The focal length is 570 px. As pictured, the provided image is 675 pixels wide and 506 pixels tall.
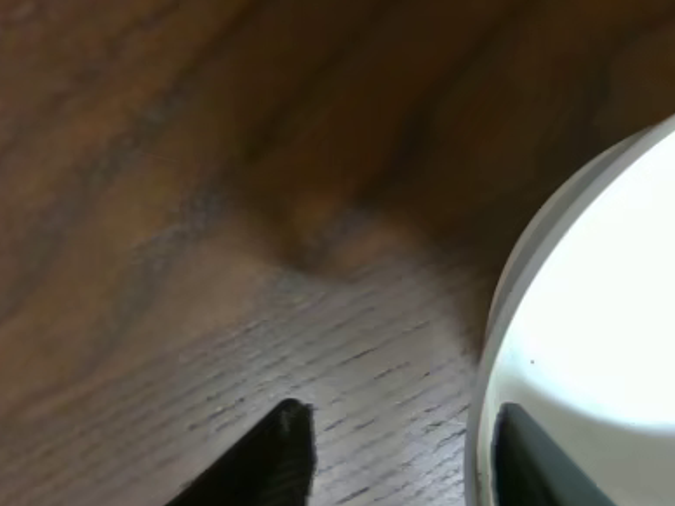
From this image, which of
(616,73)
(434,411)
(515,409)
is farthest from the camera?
(434,411)

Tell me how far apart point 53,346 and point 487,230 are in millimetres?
102

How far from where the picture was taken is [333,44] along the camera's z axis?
114 mm

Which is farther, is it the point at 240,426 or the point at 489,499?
the point at 240,426

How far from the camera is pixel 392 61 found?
0.11 m

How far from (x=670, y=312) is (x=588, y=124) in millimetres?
43

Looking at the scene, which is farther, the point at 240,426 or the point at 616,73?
the point at 240,426

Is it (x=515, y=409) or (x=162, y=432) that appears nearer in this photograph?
(x=515, y=409)

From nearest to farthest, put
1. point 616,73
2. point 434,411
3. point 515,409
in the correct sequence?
1. point 515,409
2. point 616,73
3. point 434,411

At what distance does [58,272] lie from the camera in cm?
13.1

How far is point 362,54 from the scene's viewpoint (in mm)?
114

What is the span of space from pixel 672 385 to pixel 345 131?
8.8 cm

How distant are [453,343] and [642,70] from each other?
0.07 meters

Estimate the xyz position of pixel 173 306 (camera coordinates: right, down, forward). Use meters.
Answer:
(-0.036, 0.012, 0.131)

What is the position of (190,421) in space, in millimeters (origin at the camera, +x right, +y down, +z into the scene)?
(-34, 40, 138)

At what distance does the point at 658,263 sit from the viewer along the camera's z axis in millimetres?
106

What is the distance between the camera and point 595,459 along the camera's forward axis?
113mm

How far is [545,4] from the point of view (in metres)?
0.11

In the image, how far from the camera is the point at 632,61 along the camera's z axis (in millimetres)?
109

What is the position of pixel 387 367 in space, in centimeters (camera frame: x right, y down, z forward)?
(1.2, 2.7, 13.1)

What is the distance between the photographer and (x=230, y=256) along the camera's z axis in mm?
127

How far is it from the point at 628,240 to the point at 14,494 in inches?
6.08

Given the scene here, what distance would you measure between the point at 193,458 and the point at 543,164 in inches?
4.20
